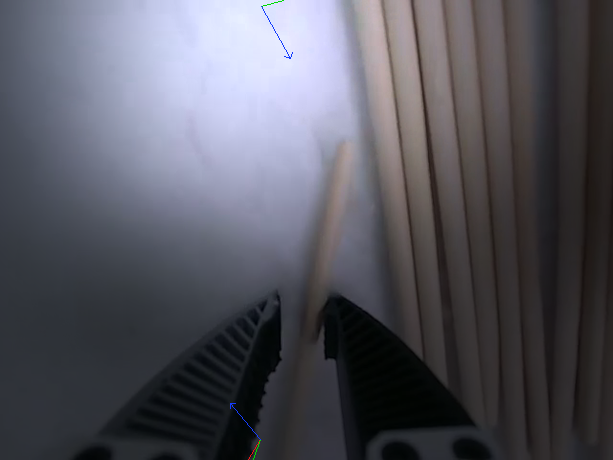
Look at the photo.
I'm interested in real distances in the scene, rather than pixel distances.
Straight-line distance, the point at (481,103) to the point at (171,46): 77 millimetres.
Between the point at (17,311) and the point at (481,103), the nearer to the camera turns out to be the point at (481,103).
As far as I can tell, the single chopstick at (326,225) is 120 millimetres from the camera.
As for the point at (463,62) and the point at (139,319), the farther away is the point at (139,319).
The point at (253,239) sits 123 millimetres from the camera.
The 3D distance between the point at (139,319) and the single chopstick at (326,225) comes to 65 millimetres.
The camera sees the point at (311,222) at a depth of 121 millimetres.
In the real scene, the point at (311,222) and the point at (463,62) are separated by 55 millimetres, point to point.
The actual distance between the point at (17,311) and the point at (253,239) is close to 77 millimetres.
